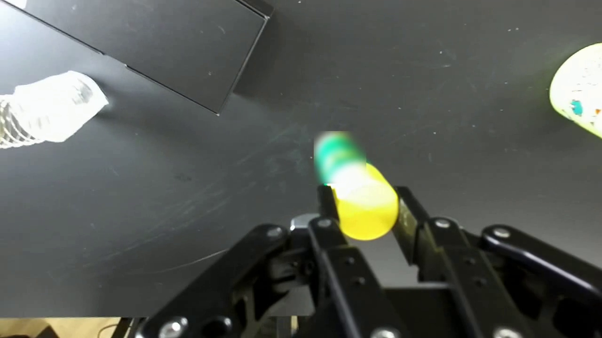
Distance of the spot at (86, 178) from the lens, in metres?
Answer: Maybe 0.45 metres.
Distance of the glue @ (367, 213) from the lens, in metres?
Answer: Maybe 0.16 metres.
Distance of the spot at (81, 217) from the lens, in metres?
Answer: Maybe 0.48 metres.
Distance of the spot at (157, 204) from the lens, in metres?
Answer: Maybe 0.47 metres.
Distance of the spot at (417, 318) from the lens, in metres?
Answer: Maybe 0.08 metres.
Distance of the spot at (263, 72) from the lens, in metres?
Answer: Maybe 0.38 metres.
